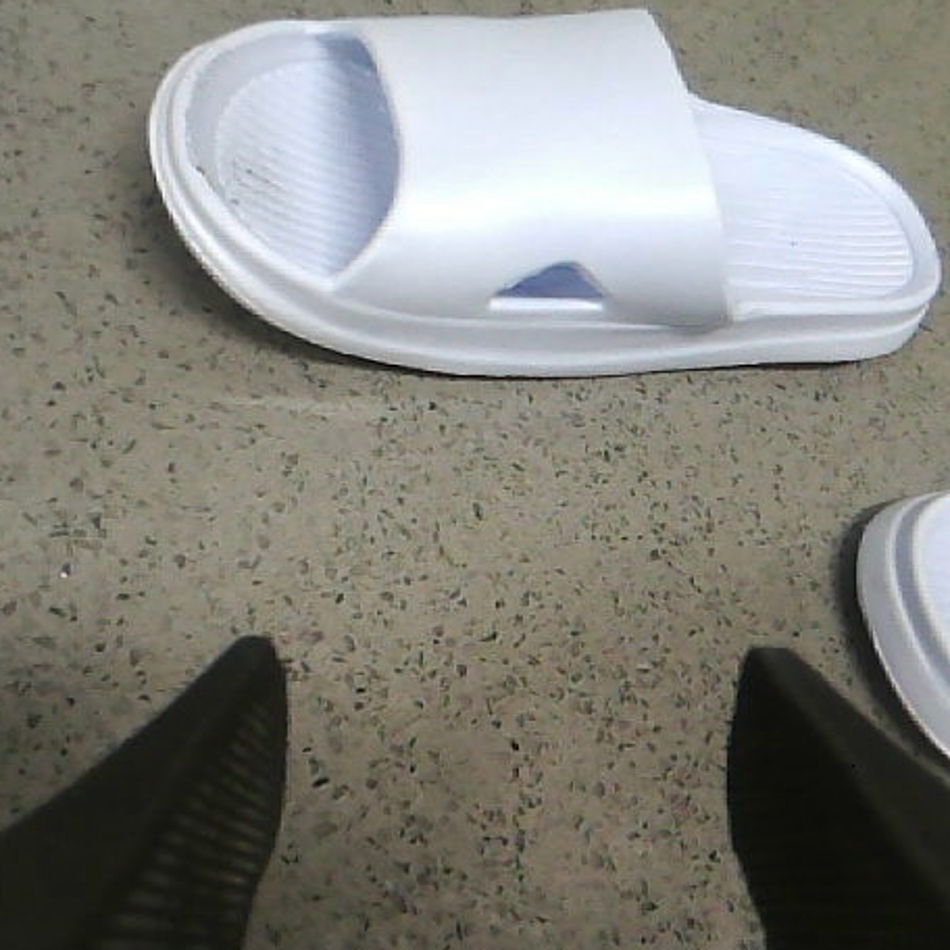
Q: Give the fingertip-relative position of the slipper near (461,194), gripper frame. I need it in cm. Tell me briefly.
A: The slipper near (461,194) is 1.1 cm left, 4.0 cm up and 12.9 cm forward.
